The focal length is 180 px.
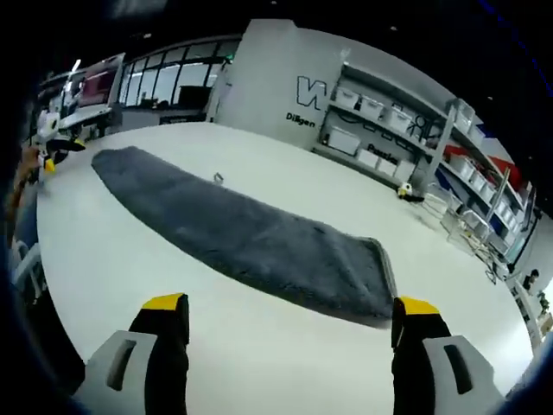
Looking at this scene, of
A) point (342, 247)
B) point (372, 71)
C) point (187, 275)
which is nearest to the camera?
point (187, 275)

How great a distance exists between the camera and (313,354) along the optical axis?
5.46 inches

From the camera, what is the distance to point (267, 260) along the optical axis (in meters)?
0.215

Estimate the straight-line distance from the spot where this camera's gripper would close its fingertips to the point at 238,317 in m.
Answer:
0.077

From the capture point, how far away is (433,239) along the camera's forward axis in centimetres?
51.4

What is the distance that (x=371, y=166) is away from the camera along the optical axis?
2010 mm

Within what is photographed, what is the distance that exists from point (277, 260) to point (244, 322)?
8.9 centimetres

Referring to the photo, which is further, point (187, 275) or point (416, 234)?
point (416, 234)

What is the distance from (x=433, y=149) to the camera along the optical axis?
2.003 metres

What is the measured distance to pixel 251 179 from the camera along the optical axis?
17.27 inches

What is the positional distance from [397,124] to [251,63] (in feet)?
7.524

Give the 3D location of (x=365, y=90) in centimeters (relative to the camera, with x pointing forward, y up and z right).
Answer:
(200.9, 181.6, 115.3)

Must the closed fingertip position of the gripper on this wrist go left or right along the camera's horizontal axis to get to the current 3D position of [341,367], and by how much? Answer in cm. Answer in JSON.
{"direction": "right", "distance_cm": 4.4}

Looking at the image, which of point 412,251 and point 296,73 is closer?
point 412,251

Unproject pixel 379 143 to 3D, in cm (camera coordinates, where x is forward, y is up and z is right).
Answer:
(231.6, 107.8, 138.8)

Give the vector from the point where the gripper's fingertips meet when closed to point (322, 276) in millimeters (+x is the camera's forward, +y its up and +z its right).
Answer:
(88, -20, 34)

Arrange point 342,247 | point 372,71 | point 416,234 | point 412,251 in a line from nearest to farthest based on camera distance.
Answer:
point 342,247, point 412,251, point 416,234, point 372,71

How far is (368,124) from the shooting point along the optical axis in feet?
7.335

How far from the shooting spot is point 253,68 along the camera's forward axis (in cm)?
212.0

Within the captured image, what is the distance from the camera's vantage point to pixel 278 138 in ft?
8.754

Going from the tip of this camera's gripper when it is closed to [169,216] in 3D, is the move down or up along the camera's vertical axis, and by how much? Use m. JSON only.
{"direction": "up", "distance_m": 0.054}

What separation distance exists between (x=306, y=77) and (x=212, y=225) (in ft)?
9.335

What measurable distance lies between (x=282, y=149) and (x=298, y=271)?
0.793 metres

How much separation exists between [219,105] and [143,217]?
2.940 meters

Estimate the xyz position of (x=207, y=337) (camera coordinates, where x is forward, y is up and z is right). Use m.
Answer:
(0.125, -0.109, -0.070)

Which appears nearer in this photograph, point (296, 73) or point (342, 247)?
point (342, 247)

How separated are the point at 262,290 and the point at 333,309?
8.8 cm
